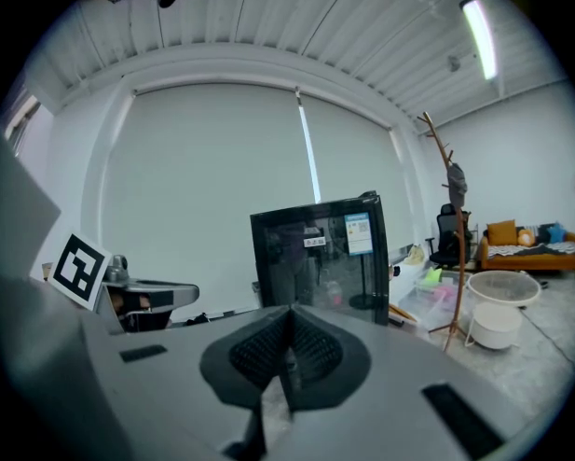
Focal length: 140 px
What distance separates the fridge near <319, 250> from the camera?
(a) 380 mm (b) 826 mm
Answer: (a)
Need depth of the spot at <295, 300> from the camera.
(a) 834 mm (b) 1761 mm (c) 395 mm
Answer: (c)
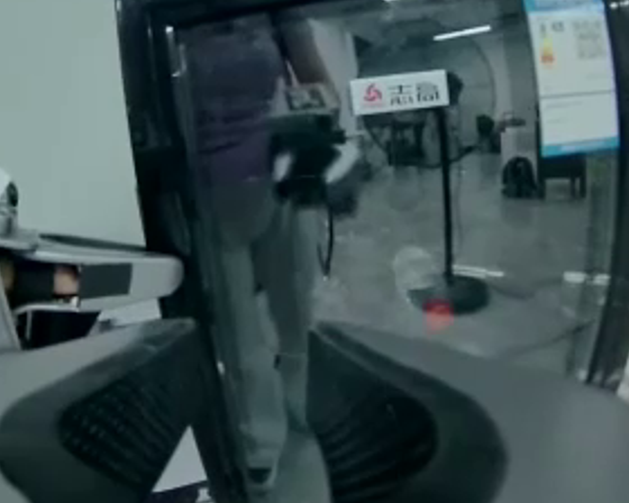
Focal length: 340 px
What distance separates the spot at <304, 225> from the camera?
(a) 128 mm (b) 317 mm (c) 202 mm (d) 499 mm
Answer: (c)
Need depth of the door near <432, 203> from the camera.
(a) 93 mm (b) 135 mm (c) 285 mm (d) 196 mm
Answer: (d)
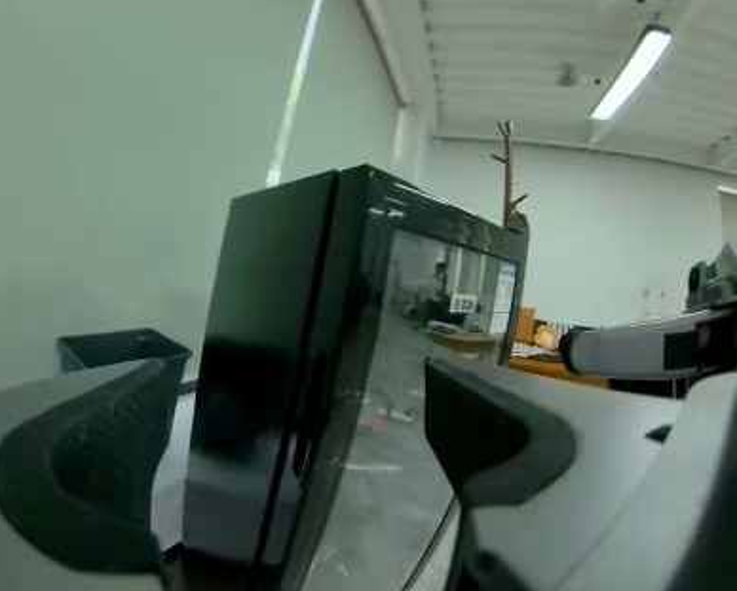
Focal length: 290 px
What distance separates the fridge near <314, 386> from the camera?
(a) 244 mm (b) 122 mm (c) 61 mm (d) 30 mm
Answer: (a)
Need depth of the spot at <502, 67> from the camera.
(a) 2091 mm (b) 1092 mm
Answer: (a)
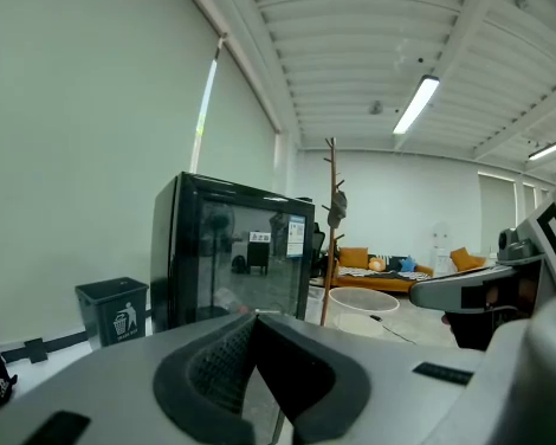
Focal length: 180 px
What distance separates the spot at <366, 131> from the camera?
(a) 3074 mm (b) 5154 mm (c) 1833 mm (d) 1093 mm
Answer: (a)
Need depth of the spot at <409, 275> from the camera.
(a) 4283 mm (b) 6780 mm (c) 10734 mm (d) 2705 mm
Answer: (d)
